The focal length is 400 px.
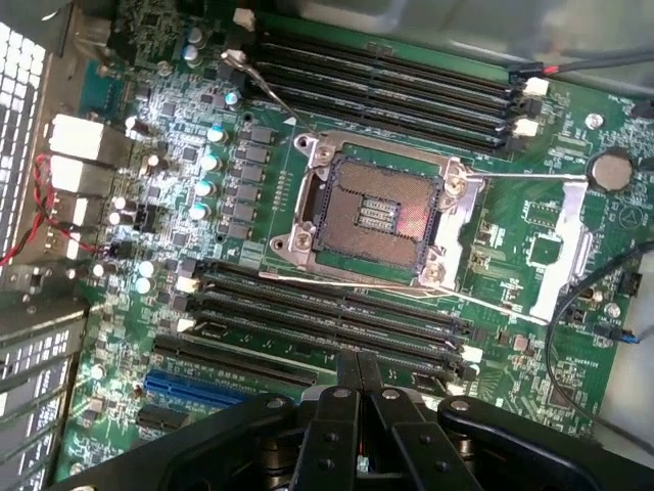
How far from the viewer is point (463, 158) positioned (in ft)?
0.695

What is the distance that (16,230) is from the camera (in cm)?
18.3

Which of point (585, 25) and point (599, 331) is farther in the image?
point (599, 331)

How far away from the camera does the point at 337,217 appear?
0.699 ft

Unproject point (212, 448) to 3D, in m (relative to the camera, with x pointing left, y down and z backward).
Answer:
(0.024, 0.042, -0.084)

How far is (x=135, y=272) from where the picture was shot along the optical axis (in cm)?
22.0

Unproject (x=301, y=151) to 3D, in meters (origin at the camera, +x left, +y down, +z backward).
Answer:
(0.013, -0.052, -0.213)

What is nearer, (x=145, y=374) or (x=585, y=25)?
(x=585, y=25)

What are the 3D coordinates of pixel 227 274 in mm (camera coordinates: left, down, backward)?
(52, 13, -214)

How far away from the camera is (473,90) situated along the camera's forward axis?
20.8 centimetres

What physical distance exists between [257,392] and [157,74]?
0.181m

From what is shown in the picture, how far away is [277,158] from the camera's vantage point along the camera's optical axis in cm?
21.4

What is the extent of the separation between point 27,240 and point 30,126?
5.3 centimetres

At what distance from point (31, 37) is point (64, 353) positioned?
150 millimetres

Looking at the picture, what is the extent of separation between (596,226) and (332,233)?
0.457 ft

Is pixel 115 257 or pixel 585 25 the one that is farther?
pixel 115 257

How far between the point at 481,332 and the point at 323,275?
90 mm

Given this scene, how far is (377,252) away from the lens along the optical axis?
0.699 ft

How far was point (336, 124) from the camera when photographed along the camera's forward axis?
21.4 centimetres

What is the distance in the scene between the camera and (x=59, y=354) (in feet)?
0.672

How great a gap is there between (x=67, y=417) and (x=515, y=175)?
280 mm
